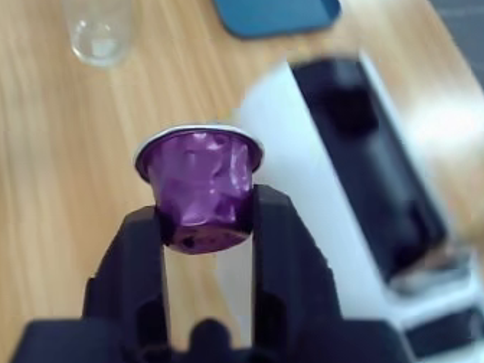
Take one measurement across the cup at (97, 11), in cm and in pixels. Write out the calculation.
Actual span ≈ 8.2 cm
Endpoints: (67, 20), (131, 3)
Span in pixels = √((131 - 67)² + (20 - 3)²) = 66 px
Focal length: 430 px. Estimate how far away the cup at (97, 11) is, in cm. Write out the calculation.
Distance = focal length · actual span / span in pixels = 430 · 8.2 / 66 = 53.4 cm
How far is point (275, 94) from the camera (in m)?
0.259
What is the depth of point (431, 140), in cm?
52.7
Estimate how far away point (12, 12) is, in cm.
50.7
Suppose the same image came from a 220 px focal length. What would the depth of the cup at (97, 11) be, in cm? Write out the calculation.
Distance = focal length · actual span / span in pixels = 220 · 8.2 / 66 = 27.3 cm
